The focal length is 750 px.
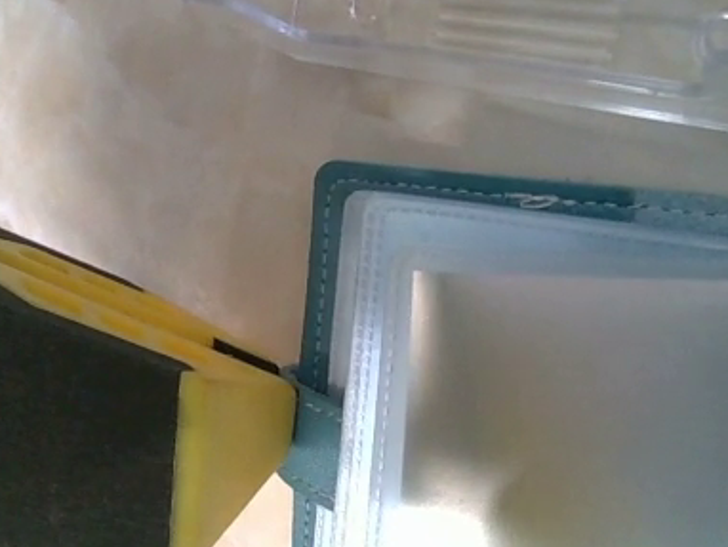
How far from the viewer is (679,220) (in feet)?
0.382

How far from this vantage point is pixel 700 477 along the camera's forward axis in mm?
108

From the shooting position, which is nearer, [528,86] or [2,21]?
[528,86]

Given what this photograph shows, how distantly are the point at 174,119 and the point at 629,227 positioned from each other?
0.109 metres

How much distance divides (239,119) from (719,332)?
0.106 m

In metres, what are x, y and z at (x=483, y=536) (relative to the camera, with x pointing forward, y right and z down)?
(0.110, 0.018, 0.039)

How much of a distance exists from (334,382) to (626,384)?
55 mm

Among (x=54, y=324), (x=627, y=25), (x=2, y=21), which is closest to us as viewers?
(x=54, y=324)

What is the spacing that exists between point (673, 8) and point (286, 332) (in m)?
0.093

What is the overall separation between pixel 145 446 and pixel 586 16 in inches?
3.71

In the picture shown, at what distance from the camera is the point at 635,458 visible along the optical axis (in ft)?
0.356

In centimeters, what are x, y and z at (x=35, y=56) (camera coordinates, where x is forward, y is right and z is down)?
(20.9, -9.3, -6.2)

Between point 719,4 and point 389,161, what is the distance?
5.8cm

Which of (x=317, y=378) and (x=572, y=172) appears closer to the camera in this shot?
(x=572, y=172)

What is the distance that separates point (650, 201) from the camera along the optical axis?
11.8 cm

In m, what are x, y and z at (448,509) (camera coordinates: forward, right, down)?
(0.111, 0.013, 0.035)

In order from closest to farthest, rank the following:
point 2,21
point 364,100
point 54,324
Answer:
point 54,324 < point 364,100 < point 2,21

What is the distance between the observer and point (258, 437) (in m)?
0.128

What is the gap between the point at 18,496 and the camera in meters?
0.101

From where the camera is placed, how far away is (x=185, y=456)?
110 millimetres

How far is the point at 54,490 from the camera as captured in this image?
10.3cm

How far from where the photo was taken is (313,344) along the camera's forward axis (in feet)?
0.498
